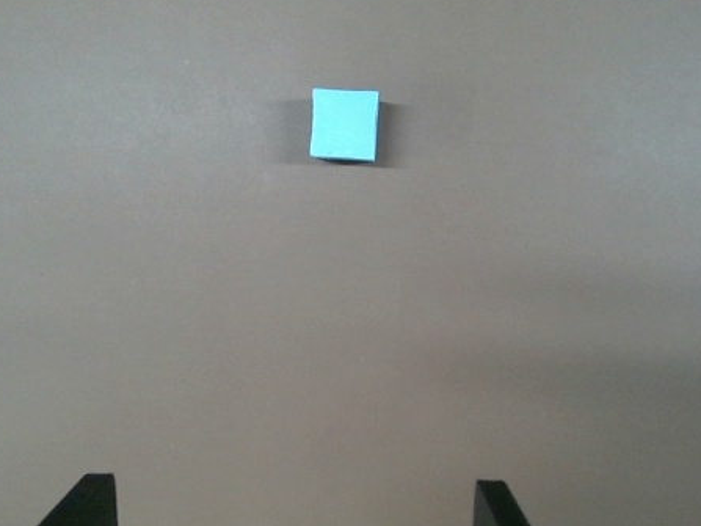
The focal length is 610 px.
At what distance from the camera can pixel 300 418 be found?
635mm

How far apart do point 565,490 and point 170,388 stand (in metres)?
0.429

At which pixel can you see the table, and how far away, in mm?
(297, 507), 646 mm

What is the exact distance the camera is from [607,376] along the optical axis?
61.4 cm

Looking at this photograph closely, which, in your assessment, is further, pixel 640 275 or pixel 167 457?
pixel 167 457

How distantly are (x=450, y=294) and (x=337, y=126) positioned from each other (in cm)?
20.1

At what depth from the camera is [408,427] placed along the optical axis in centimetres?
63.0

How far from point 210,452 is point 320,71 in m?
0.411

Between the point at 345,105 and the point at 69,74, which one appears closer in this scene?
the point at 345,105

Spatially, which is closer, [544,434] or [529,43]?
[529,43]

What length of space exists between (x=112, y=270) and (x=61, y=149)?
13.2 cm

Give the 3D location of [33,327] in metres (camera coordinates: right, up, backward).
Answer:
(-0.339, -0.069, -0.637)

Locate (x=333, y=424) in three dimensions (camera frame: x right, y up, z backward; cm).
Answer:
(-1.8, -17.0, -63.4)

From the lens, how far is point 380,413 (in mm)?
630

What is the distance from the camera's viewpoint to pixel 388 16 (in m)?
0.586

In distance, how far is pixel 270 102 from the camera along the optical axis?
600 millimetres

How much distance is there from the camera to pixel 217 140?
1.989ft

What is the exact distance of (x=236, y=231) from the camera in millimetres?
616
